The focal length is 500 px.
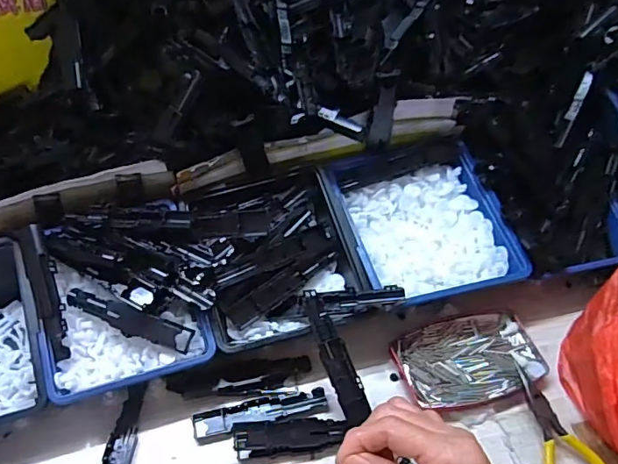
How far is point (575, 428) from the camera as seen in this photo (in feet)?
1.418

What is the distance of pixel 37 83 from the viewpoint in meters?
0.588

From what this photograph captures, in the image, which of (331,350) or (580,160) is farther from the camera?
(580,160)

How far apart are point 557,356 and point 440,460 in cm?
26.9

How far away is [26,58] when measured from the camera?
1.882 ft

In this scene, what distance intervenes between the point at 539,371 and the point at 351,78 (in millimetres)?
303

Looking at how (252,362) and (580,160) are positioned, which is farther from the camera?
(580,160)

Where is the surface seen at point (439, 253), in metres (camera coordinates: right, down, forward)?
(0.120, 0.024, 0.489)

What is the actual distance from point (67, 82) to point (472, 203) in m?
0.421

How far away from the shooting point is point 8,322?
0.460 m

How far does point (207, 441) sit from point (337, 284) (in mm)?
184

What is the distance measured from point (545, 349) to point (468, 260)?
11.2cm

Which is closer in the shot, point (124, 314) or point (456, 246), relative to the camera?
point (124, 314)

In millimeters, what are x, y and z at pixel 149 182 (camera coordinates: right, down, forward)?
(-152, -45, 464)

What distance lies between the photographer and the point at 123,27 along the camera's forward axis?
518 mm

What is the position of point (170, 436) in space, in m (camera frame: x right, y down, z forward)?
(-0.121, 0.179, 0.406)

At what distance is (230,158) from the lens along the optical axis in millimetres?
477

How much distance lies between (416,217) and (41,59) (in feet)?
1.515

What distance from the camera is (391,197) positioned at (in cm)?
51.8

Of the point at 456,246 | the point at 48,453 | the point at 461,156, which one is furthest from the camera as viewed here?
the point at 461,156

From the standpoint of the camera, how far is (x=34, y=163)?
1.625ft

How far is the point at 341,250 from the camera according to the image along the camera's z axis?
1.546ft

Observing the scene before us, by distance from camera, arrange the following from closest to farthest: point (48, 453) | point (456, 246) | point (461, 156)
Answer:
point (48, 453) < point (456, 246) < point (461, 156)
